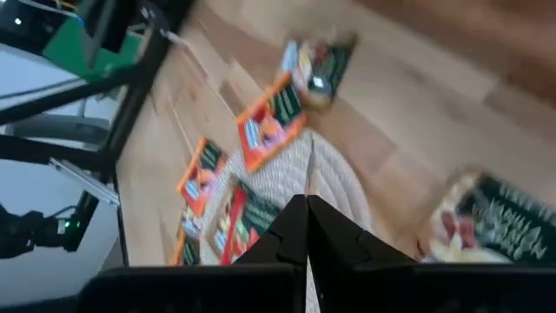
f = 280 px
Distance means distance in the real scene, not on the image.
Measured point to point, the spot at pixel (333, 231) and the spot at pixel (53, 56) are 145.5 in apart.
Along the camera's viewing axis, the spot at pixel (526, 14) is 5.4 in out.
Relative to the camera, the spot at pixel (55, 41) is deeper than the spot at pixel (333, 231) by 104.5 in.
